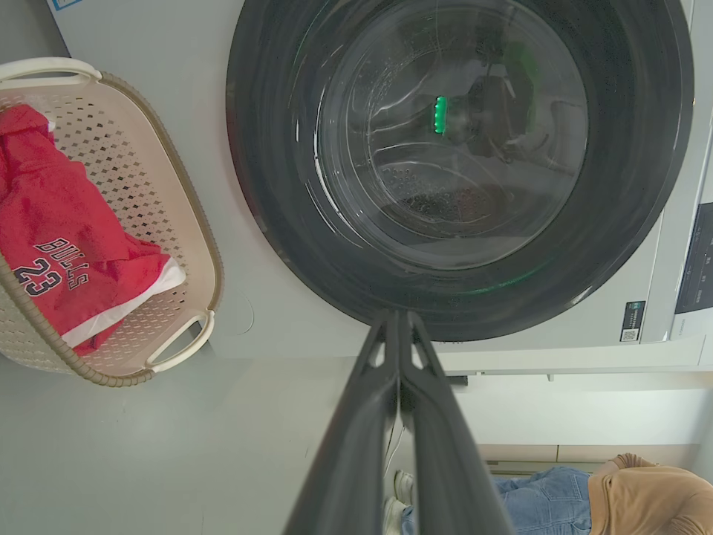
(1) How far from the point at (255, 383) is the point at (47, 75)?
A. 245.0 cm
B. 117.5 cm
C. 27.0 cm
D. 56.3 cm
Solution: D. 56.3 cm
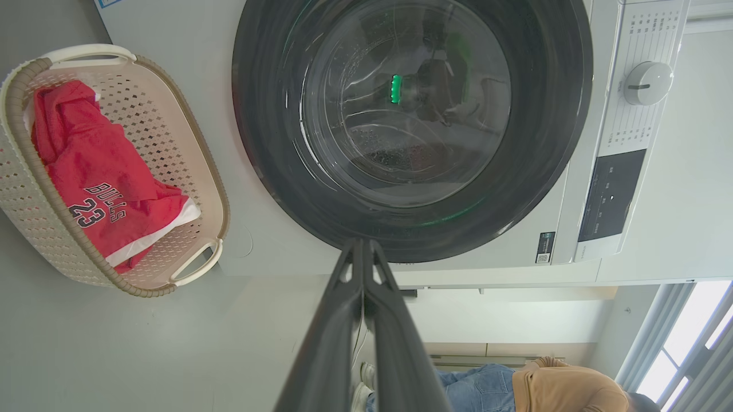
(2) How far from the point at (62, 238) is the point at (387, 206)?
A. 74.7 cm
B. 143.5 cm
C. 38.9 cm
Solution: C. 38.9 cm
